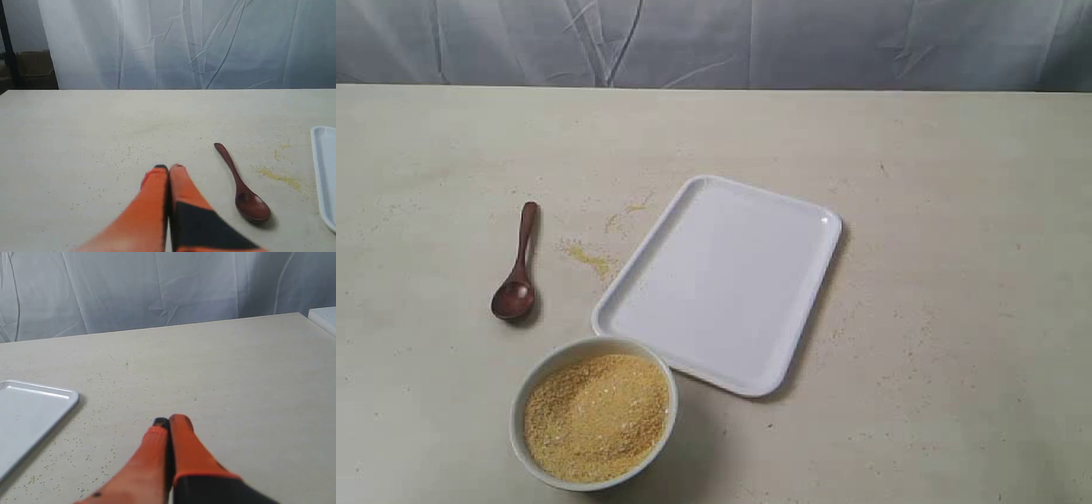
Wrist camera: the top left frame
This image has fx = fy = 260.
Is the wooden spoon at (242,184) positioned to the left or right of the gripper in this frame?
right
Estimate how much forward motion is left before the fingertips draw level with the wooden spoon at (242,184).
around 21.0 centimeters
